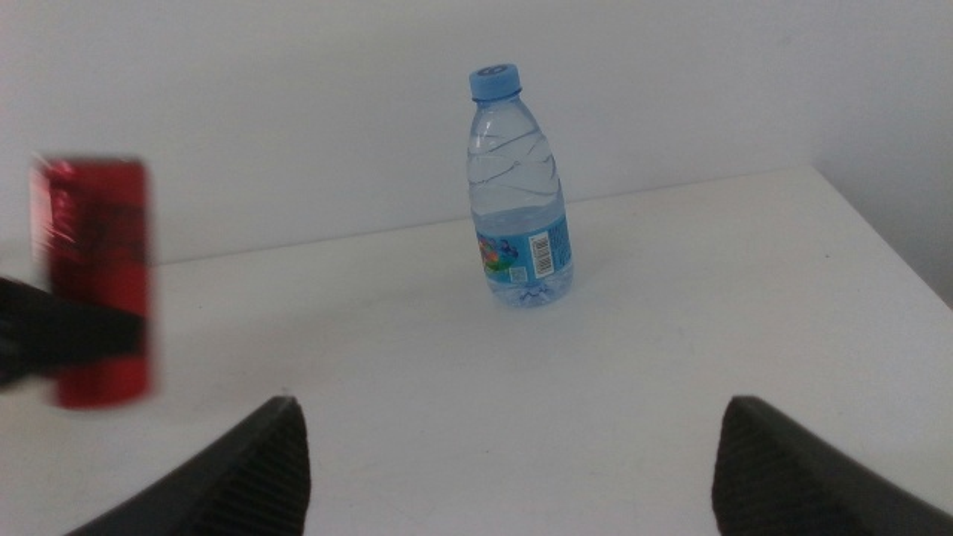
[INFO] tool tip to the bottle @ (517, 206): 345 mm
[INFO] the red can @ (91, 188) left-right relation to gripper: left
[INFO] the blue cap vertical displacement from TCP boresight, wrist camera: 38 mm up
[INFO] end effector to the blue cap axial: 343 mm
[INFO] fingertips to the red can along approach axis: 235 mm
